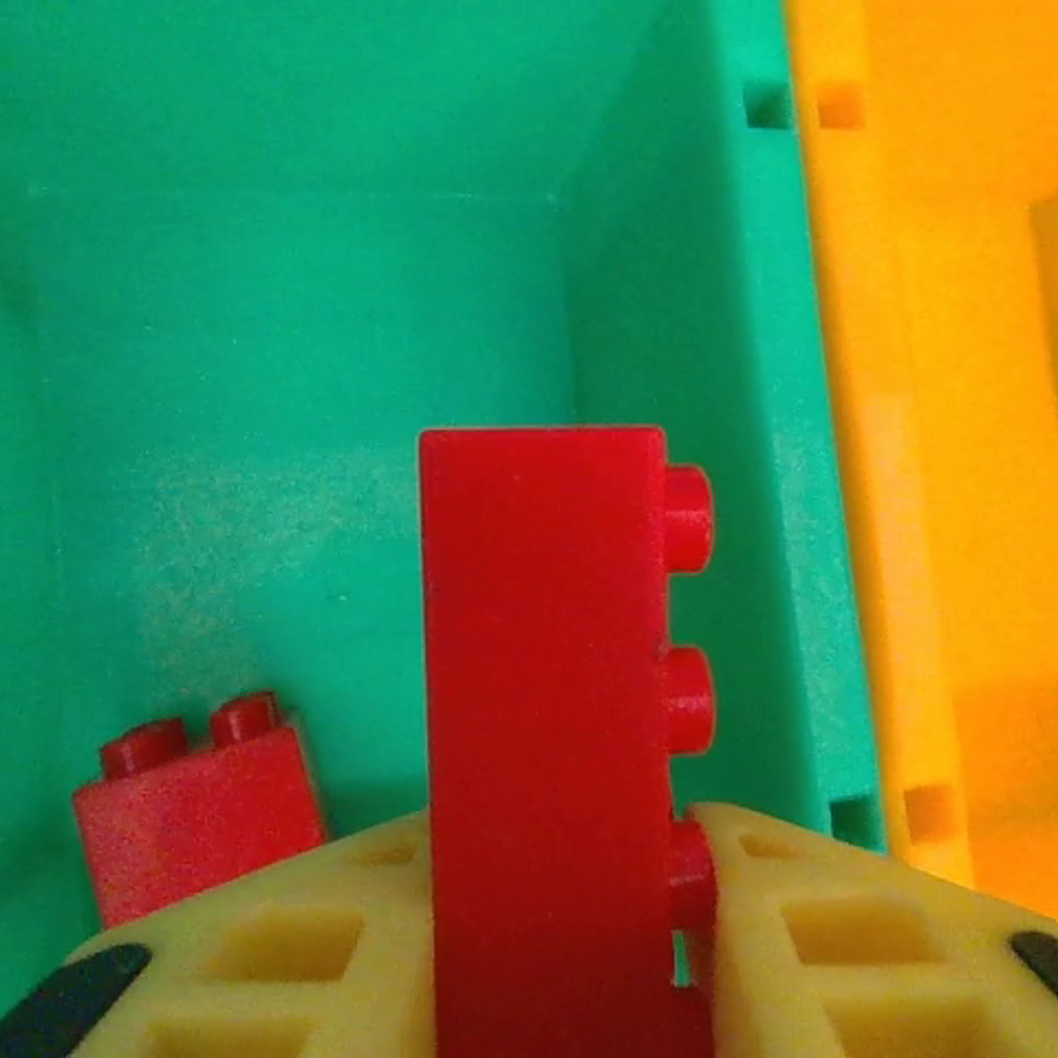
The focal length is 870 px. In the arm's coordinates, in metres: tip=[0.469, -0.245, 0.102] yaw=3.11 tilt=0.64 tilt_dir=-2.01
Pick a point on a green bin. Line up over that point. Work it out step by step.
Green bin: at (298, 331)
Going straight down, the gripper lands at: (577, 850)
Offset right in the image: about -0.034 m
Offset up in the image: about 0.081 m
Image right, in the arm's axes = (cos(yaw), sin(yaw)) = (cos(3.11), sin(3.11)) = (-1.000, 0.032)
Image up, in the arm's axes = (-sin(yaw), cos(yaw)) = (-0.032, -1.000)
Move = offset right * image right + offset up * image up = -0.034 * (-1.000, 0.032) + 0.081 * (-0.032, -1.000) = (0.031, -0.082) m
Goal = tip + move = (0.469, -0.245) + (0.031, -0.082) = (0.500, -0.327) m
Distance to move = sqrt(0.031^2 + (-0.082)^2) = 0.088 m
Lined up before moving (within 0.02 m)? 0.088 >= 0.02, so no
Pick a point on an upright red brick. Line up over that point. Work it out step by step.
Upright red brick: at (541, 662)
Going straight down, the gripper lands at: (577, 850)
Offset right in the image: about -0.012 m
Offset up in the image: about 0.021 m
Image right, in the arm's axes = (cos(yaw), sin(yaw)) = (cos(3.11), sin(3.11)) = (-1.000, 0.032)
Image up, in the arm's axes = (-sin(yaw), cos(yaw)) = (-0.032, -1.000)
Move = offset right * image right + offset up * image up = -0.012 * (-1.000, 0.032) + 0.021 * (-0.032, -1.000) = (0.011, -0.021) m
Goal = tip + move = (0.469, -0.245) + (0.011, -0.021) = (0.480, -0.266) m
Distance to move = sqrt(0.011^2 + (-0.021)^2) = 0.024 m
Lined up before moving (within 0.02 m)? 0.024 >= 0.02, so no
